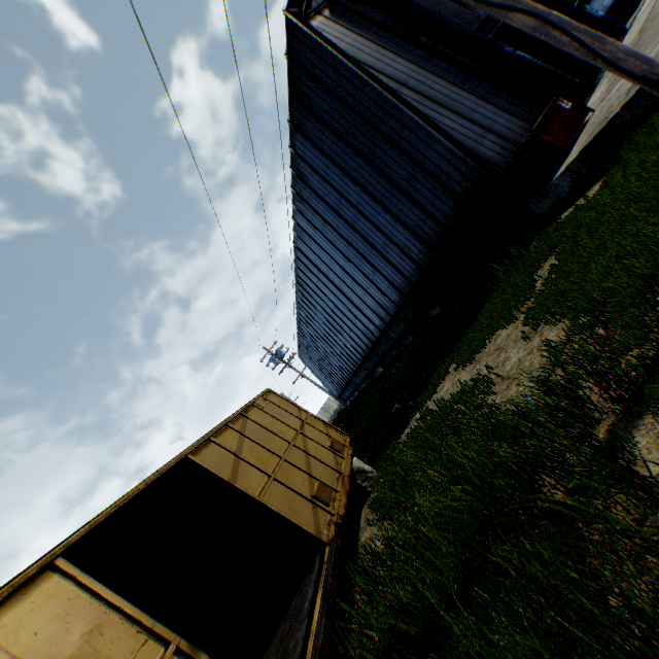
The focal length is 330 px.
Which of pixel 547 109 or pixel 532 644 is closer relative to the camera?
pixel 532 644

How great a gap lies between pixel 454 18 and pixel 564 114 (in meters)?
7.52

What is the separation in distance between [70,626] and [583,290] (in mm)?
7082

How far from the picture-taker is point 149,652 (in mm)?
3291

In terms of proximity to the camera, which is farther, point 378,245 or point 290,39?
point 378,245

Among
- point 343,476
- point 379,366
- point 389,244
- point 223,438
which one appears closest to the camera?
point 223,438

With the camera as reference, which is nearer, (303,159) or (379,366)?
(303,159)

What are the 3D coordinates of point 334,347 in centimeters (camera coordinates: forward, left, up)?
(3591, -50, -196)

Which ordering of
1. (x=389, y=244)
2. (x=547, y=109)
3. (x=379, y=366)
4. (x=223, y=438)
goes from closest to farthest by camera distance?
(x=223, y=438) < (x=547, y=109) < (x=389, y=244) < (x=379, y=366)

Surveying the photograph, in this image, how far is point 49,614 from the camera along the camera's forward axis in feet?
10.4

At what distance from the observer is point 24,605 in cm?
314

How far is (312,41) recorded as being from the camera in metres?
12.0

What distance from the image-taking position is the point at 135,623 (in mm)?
3441

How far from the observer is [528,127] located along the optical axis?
1156cm

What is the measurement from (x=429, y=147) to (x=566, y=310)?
8.61 metres

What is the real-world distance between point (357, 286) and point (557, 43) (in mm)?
18608

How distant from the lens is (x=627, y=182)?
572cm

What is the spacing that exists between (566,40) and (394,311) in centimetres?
1660

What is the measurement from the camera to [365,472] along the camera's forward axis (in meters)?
9.27

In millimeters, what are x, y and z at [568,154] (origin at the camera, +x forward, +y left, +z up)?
(8938, -6494, 4734)

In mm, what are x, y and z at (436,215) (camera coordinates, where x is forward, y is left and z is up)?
(12844, -4154, 4435)

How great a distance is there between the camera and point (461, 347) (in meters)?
9.38

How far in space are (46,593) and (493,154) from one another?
46.3 feet
